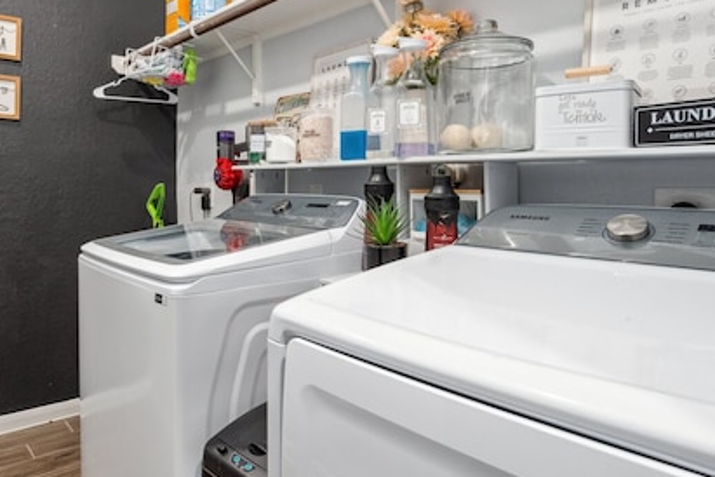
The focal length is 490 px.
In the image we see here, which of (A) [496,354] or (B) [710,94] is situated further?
(B) [710,94]

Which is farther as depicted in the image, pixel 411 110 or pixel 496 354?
pixel 411 110

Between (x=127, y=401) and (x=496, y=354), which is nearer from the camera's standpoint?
(x=496, y=354)

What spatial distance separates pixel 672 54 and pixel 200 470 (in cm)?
138

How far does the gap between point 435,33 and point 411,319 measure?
36.3 inches

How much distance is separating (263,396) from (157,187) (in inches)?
61.3

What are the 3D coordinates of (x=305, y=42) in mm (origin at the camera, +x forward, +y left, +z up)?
(1961, 223, 823)

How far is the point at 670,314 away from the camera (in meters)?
0.73

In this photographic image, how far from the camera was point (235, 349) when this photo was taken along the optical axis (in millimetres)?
1157

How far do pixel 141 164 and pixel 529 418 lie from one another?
2564 millimetres

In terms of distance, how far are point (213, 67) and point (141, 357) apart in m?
1.82

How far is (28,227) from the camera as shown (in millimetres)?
2245

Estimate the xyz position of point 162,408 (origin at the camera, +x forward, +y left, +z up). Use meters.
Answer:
(1.10, 0.44, -0.38)

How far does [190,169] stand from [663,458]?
2568 millimetres

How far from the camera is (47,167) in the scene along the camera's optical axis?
227cm

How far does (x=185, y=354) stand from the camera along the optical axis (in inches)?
41.3

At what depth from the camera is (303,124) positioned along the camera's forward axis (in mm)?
1646

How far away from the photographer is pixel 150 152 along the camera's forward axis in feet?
8.62

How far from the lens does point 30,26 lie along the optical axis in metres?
2.14

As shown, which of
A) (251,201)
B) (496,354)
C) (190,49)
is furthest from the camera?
(190,49)

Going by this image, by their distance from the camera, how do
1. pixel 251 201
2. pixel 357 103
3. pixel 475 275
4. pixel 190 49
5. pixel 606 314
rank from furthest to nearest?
pixel 190 49 → pixel 251 201 → pixel 357 103 → pixel 475 275 → pixel 606 314

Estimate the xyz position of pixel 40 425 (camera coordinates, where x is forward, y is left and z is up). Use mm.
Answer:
(2358, 1581, -926)

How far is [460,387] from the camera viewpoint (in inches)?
22.7
